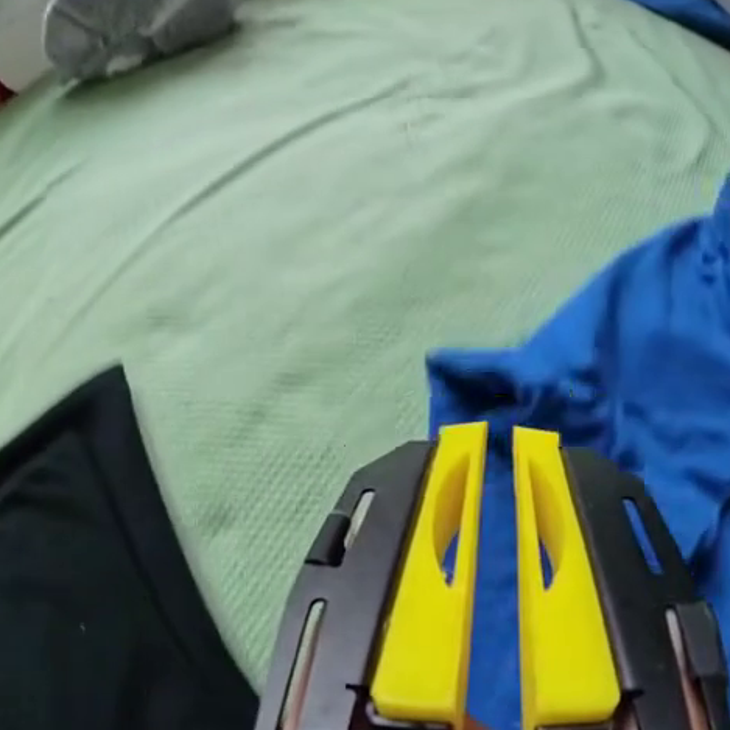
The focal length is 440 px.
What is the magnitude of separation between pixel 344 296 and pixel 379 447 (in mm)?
140

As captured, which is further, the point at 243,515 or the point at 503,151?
the point at 503,151

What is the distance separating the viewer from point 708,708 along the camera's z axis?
0.125 ft

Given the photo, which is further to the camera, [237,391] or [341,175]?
[341,175]

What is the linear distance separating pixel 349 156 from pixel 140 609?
47.8 centimetres

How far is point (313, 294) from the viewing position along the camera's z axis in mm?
396

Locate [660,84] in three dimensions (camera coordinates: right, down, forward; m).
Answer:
(0.454, -0.525, 0.575)

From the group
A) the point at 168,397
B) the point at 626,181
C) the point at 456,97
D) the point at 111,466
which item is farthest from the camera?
the point at 456,97

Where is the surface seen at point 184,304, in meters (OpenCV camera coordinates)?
(-0.171, -0.061, 0.411)

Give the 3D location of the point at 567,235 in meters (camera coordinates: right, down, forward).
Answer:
(0.193, -0.137, 0.404)

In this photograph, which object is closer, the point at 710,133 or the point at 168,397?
the point at 168,397

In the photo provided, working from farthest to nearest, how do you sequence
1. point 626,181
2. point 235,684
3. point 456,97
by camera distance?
point 456,97 → point 626,181 → point 235,684

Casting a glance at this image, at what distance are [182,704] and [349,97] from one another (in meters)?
0.694

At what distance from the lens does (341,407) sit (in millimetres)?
343

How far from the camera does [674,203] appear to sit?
1.362 ft

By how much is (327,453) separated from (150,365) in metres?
0.188

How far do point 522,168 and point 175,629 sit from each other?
0.532 meters

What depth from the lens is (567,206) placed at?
42.4 cm

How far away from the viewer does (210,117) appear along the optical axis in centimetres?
61.1

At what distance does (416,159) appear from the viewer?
1.571 feet

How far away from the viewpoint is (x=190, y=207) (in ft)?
1.581

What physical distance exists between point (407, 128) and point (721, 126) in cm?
51.2

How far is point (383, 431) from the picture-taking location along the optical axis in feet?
1.079
